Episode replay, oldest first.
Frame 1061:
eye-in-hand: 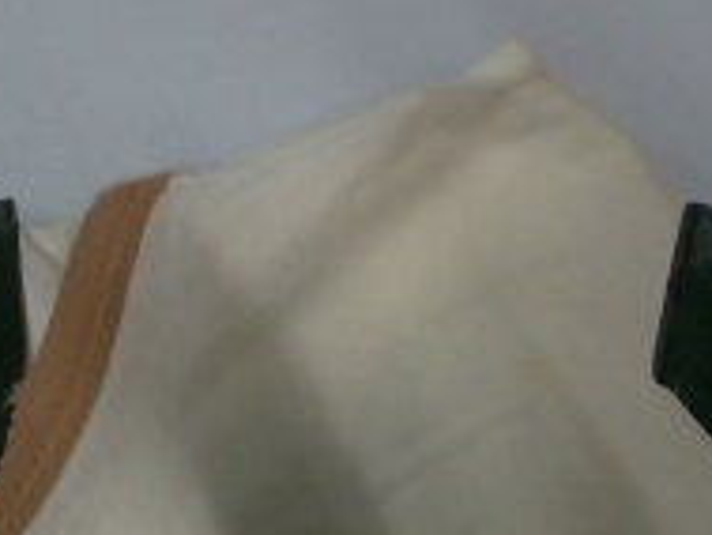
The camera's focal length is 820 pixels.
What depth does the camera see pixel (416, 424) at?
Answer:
5.2 inches.
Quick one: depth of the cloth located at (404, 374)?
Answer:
5.3 inches.
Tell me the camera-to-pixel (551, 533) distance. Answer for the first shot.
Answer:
5.0 inches.
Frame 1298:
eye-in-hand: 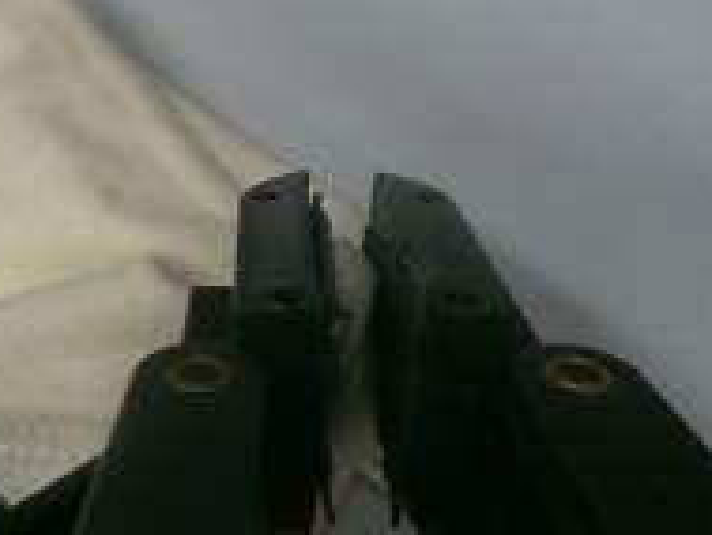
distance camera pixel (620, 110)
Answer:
5.5 inches.
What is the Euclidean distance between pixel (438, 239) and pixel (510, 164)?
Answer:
2.1 inches.
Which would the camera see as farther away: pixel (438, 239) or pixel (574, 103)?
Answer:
Pixel (574, 103).
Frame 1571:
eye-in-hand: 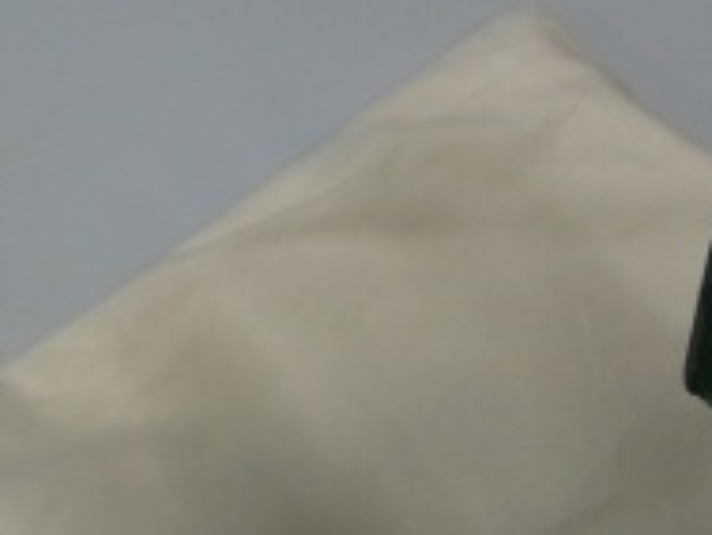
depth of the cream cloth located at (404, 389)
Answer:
6.3 inches.
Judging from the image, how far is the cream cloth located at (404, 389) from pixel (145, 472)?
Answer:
2.0 inches.
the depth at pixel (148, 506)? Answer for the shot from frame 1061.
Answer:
5.1 inches.
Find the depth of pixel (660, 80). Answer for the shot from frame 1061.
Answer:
6.0 inches.
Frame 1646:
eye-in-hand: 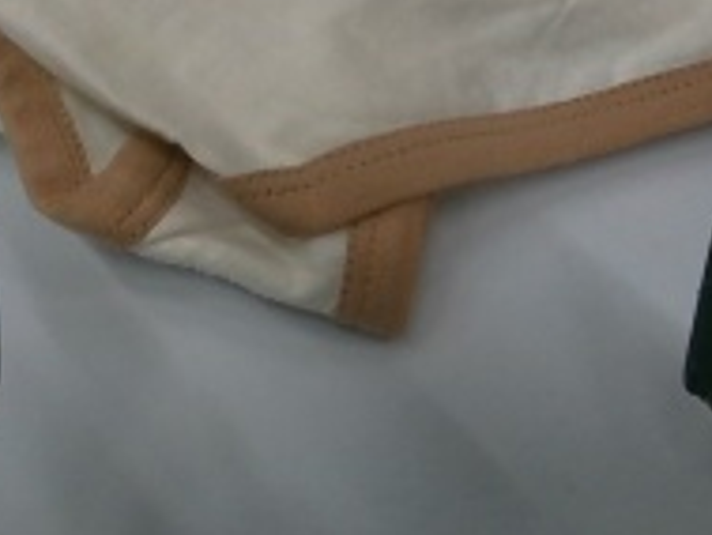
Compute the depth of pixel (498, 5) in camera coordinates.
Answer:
6.1 inches.
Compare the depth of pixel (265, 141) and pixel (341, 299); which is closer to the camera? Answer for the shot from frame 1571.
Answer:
Pixel (341, 299).
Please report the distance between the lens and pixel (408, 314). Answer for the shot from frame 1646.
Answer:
5.4 inches.
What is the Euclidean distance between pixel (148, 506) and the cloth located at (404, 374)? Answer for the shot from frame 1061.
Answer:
1.8 inches.
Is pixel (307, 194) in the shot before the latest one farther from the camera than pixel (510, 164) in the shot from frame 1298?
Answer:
Yes.
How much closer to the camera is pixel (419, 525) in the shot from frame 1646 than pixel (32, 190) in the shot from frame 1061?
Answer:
1.0 inches.
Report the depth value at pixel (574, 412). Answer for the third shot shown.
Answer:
6.6 inches.
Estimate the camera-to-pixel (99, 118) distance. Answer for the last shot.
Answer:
5.2 inches.
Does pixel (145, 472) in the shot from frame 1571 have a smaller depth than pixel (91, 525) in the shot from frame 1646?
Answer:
No.
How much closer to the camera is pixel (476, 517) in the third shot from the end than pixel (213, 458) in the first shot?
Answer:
2.0 inches.
